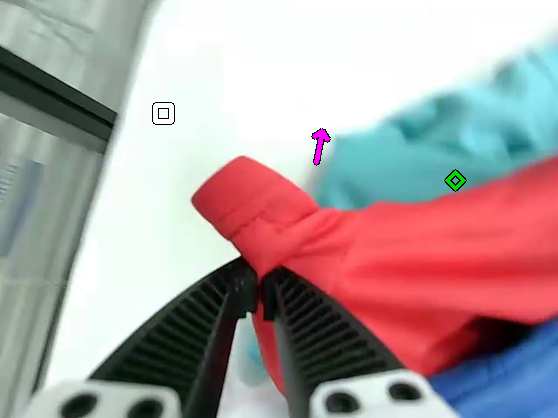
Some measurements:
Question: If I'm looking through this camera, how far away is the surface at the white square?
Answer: 40.5 centimetres.

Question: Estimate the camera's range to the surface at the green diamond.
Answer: 24.3 centimetres.

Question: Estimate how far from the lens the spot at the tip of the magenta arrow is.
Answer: 33.2 centimetres.

